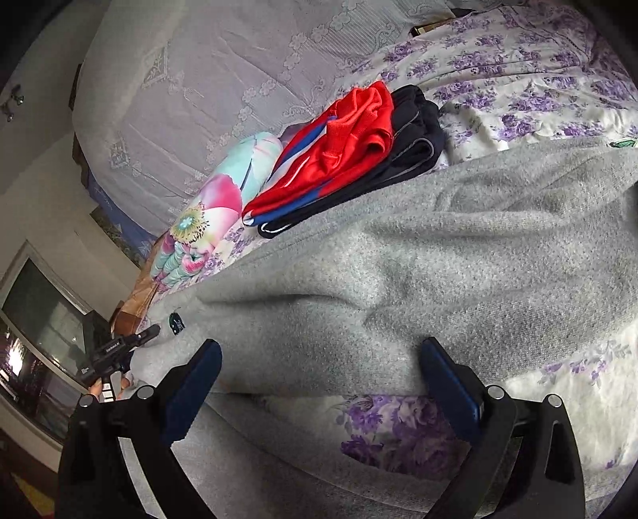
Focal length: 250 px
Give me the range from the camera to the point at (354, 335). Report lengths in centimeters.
The point at (354, 335) sits about 13.5 cm away.
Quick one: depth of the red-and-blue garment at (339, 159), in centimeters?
The camera is 22.9 cm from the red-and-blue garment at (339, 159).
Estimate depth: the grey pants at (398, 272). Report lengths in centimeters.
About 13.2 cm.
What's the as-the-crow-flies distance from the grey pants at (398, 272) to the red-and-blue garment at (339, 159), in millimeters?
151 mm or so.
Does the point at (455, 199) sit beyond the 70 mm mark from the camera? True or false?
True.
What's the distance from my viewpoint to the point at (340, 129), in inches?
About 8.2 in.
